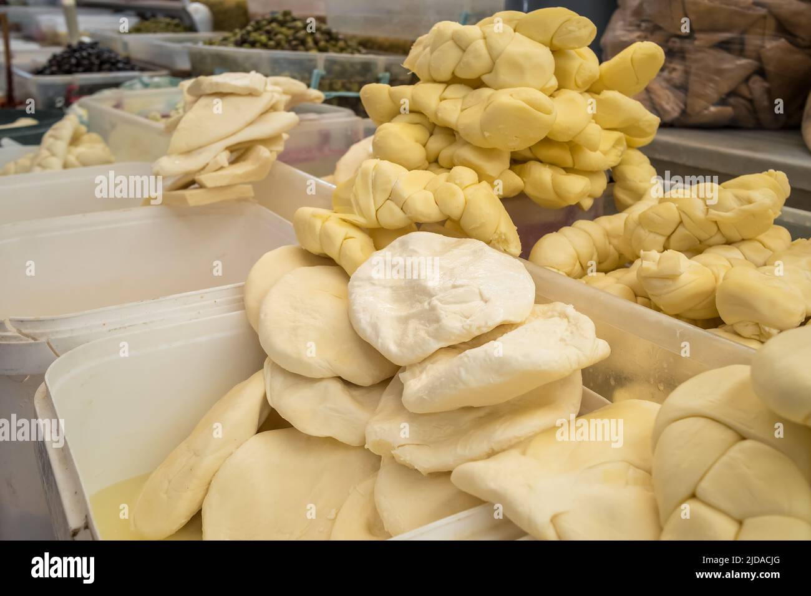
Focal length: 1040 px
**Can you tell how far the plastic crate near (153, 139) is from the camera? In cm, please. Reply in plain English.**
In camera coordinates, the plastic crate near (153, 139) has a depth of 146.5 cm.

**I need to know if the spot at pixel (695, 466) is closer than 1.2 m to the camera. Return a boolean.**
True

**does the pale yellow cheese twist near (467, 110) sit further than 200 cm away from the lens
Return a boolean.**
False

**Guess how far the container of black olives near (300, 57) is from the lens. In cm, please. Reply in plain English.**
The distance between the lens and the container of black olives near (300, 57) is 187.1 cm.

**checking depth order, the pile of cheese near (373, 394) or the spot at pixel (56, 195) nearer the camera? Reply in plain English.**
Comparing the pile of cheese near (373, 394) with the spot at pixel (56, 195), the nearer to the camera is the pile of cheese near (373, 394).

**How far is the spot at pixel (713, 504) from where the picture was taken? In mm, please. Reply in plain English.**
Seen from the camera, the spot at pixel (713, 504) lies at a depth of 578 mm.

